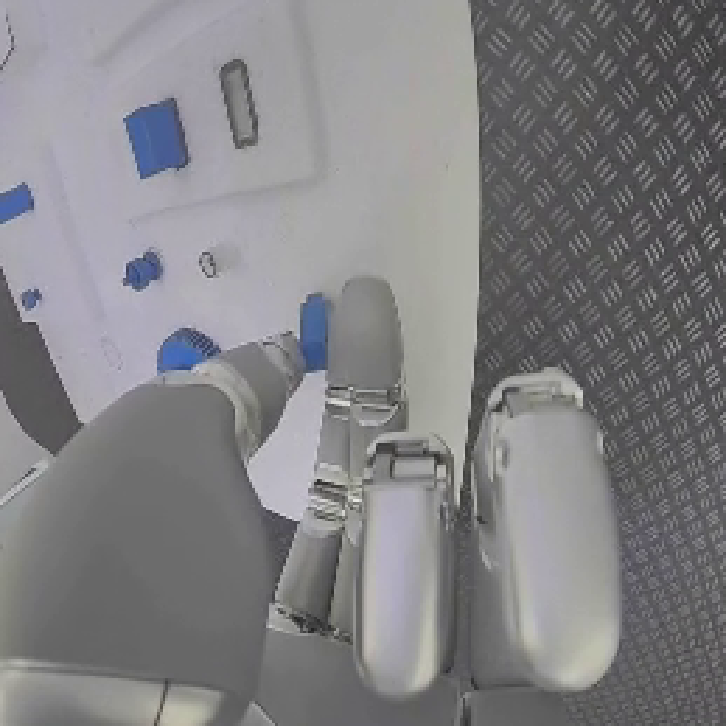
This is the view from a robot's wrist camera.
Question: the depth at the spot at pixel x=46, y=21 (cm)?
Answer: Its depth is about 12.6 centimetres.

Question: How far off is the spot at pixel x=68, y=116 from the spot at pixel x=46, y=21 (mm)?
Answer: They're about 47 millimetres apart.

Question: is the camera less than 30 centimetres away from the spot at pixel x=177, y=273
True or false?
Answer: True

